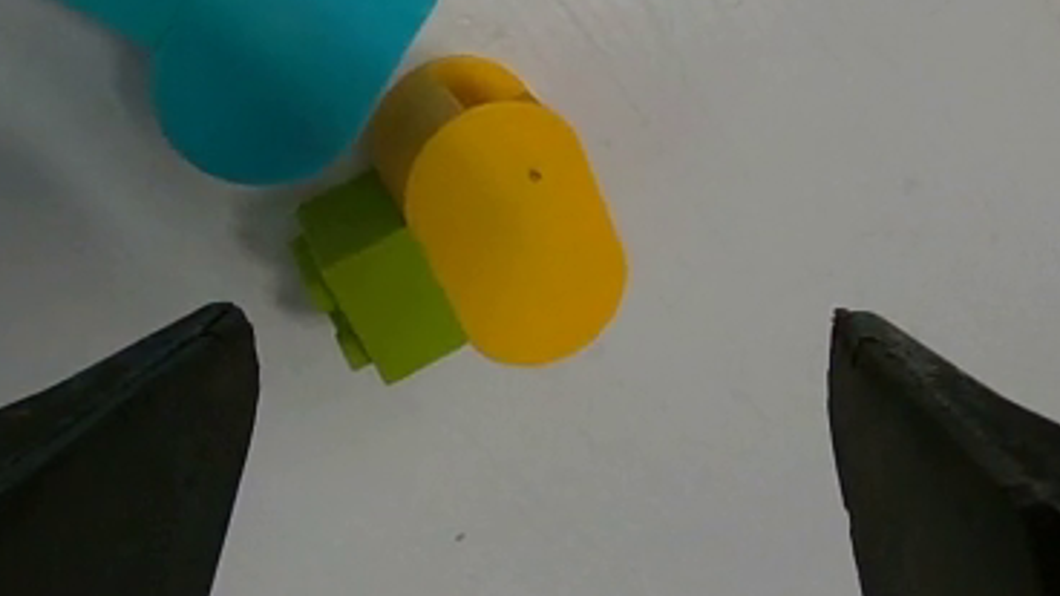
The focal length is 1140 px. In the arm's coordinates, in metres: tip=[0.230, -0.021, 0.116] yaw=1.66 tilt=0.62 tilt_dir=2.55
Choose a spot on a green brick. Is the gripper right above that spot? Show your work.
Green brick: at (364, 274)
Spot straight below the gripper: (346, 99)
Error right in the picture ≈ -0.005 m
Error up in the picture ≈ -0.027 m
Picture right, in the arm's axes = (cos(yaw), sin(yaw)) = (cos(1.66), sin(1.66)) = (-0.089, 0.996)
Picture up, in the arm's axes = (-sin(yaw), cos(yaw)) = (-0.996, -0.089)
Move = error right × picture right + error up × picture up = -0.005 × (-0.089, 0.996) + (-0.027) × (-0.996, -0.089) = (0.027, -0.003) m
New position = tip + move = (0.230, -0.021) + (0.027, -0.003) = (0.257, -0.024) m
Distance to move = √(0.027² + (-0.003)²) = 0.027 m
Lined up (within 0.02 m)? 0.027 ≥ 0.02, so no
